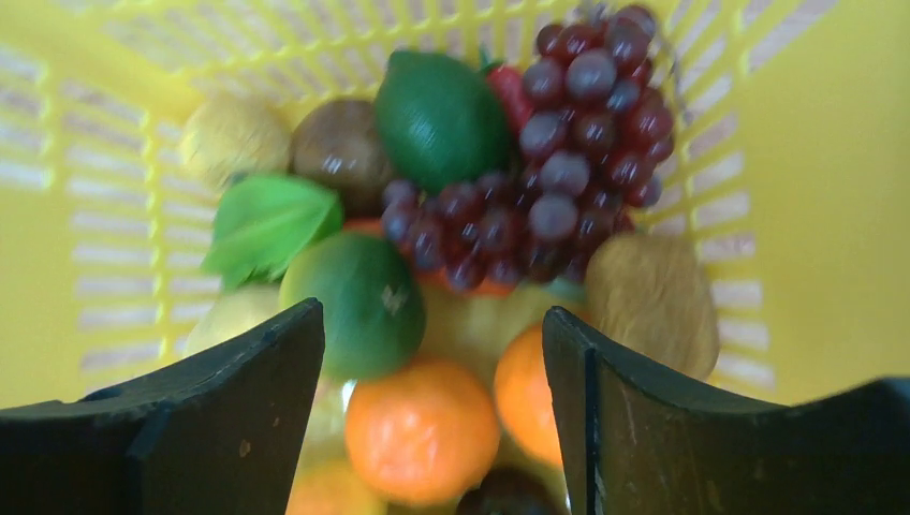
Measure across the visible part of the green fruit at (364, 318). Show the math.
Physical size ≈ 6.7 cm
Edges: (316, 243), (396, 368)
Apparent size = √((396 - 316)² + (368 - 243)²) = 148 px
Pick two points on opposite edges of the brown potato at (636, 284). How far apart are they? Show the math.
Physical size ≈ 5.4 cm
Edges: (590, 262), (716, 323)
Apparent size = √((716 - 590)² + (323 - 262)²) = 140 px
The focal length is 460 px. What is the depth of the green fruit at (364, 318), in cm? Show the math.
Depth = focal length · physical size / apparent size = 460 · 6.7 / 148 = 20.8 cm
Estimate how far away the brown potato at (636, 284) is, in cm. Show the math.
Depth = focal length · physical size / apparent size = 460 · 5.4 / 140 = 17.7 cm
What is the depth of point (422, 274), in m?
0.228
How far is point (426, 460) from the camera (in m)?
0.217
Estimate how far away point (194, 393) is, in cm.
7.7
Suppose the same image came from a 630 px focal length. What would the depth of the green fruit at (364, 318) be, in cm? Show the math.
Depth = focal length · physical size / apparent size = 630 · 6.7 / 148 = 28.5 cm
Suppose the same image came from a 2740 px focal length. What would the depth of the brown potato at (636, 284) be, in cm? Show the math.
Depth = focal length · physical size / apparent size = 2740 · 5.4 / 140 = 105.7 cm
